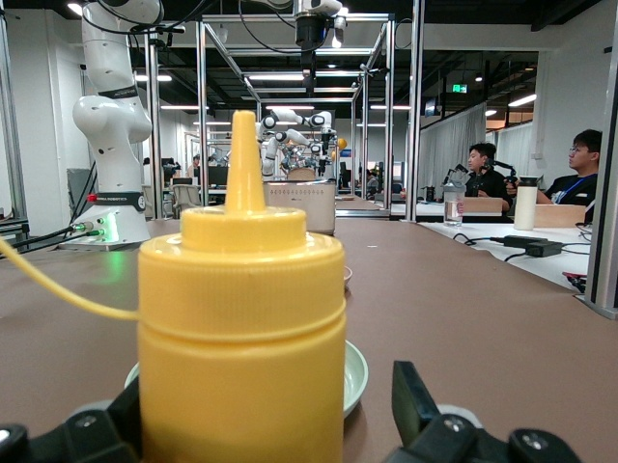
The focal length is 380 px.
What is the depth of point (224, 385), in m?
0.087
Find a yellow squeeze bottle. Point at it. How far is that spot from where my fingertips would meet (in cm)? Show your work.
Where the fingertips would meet: pixel (286, 369), depth: about 16.4 cm
Yellow squeeze bottle: pixel (241, 330), depth: about 8.6 cm
Ahead = object depth - fingertip depth = 8.6 - 16.4 = -7.8 cm
Right of the fingertips: about -0.5 cm
Down from the fingertips: about -3.7 cm
Straight-line distance = sqrt(ahead^2 + right^2 + down^2) = sqrt((-7.8)^2 + (-0.5)^2 + (-3.7)^2) = 8.6 cm
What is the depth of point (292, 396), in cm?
9.2
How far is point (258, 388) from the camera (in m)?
0.089
